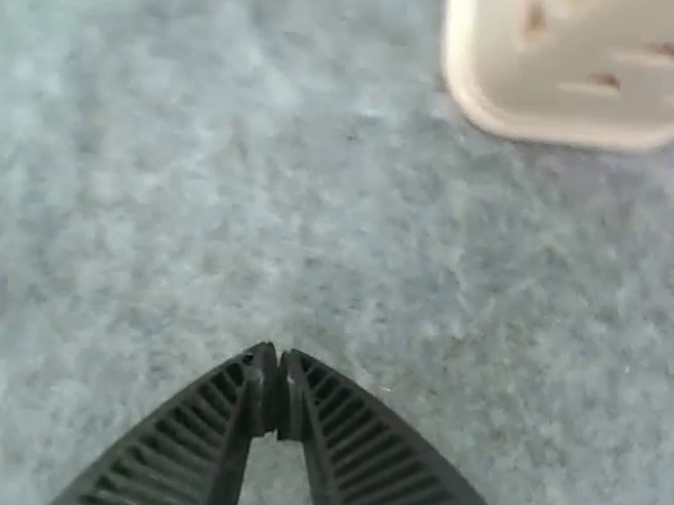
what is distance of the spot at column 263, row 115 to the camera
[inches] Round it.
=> 5 in
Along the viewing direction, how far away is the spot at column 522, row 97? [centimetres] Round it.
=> 14 cm
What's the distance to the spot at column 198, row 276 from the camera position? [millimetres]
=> 131 mm
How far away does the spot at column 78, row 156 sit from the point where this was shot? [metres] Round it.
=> 0.13 m
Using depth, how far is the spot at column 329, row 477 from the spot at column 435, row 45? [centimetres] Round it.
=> 11 cm
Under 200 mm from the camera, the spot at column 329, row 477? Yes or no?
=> Yes
